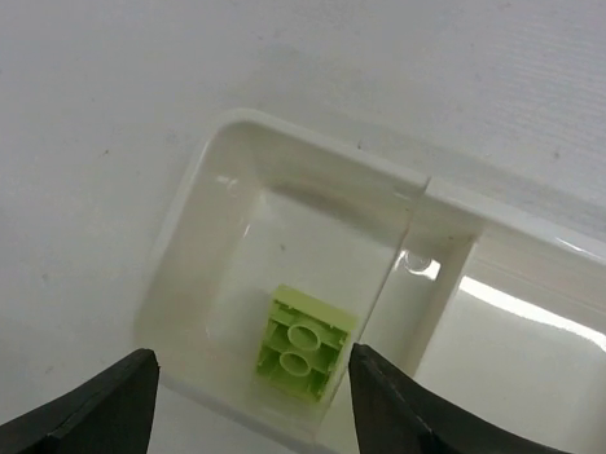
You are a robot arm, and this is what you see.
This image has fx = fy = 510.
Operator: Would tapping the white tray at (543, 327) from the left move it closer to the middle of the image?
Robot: no
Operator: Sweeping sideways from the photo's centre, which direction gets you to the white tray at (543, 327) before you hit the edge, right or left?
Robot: right
